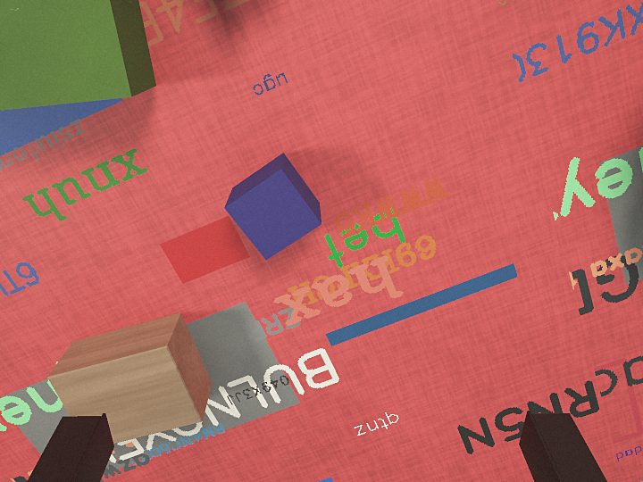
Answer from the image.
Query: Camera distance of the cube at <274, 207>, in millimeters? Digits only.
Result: 235
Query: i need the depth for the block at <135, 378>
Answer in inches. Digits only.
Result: 10.4
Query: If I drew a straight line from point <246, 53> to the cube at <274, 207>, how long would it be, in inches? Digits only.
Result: 2.8
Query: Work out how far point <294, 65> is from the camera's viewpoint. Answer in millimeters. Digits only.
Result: 242
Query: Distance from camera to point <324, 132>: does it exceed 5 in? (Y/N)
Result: Y
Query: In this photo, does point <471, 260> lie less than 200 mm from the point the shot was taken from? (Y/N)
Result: N
